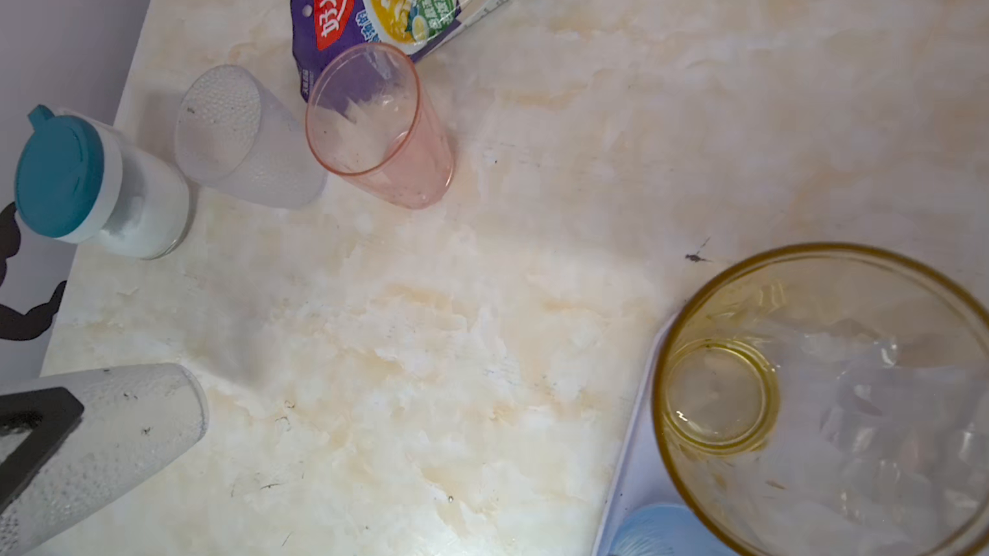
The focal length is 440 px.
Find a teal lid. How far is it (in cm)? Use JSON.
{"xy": [59, 173], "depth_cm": 31.2}
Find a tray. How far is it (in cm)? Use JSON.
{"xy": [643, 485], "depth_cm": 25.1}
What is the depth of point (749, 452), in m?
0.234
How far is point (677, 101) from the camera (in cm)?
26.8
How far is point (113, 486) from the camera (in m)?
0.238
